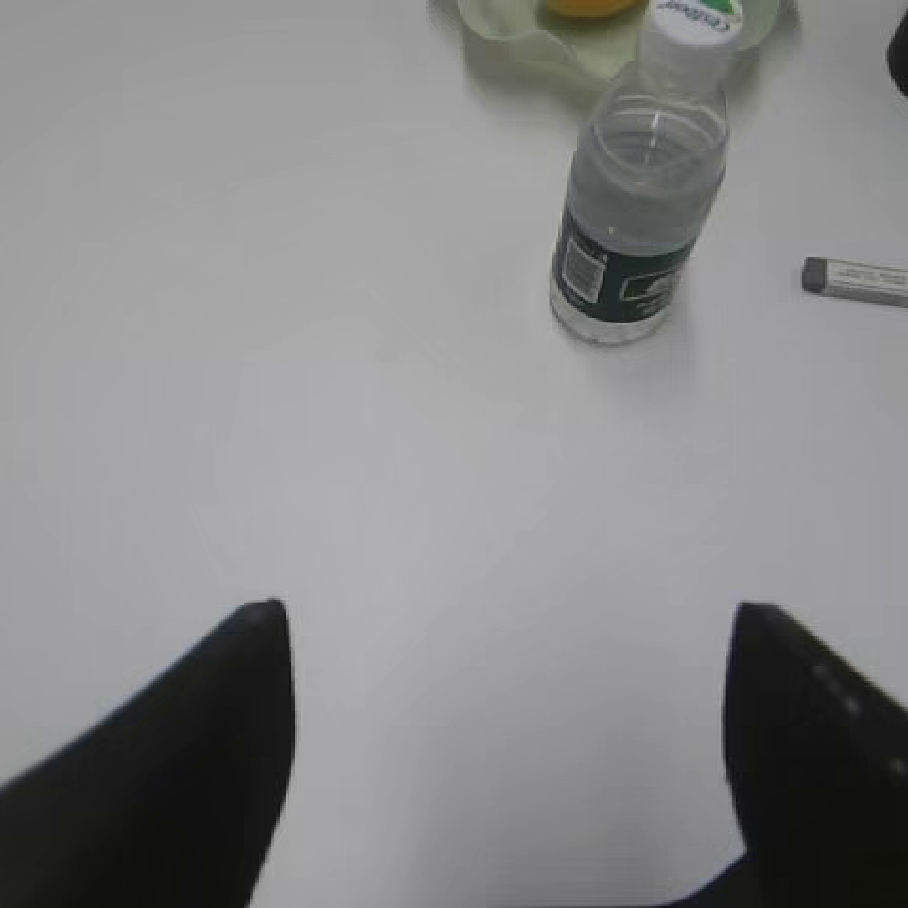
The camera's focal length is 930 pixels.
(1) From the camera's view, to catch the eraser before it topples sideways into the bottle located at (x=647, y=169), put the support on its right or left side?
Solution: left
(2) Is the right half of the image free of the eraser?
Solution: no
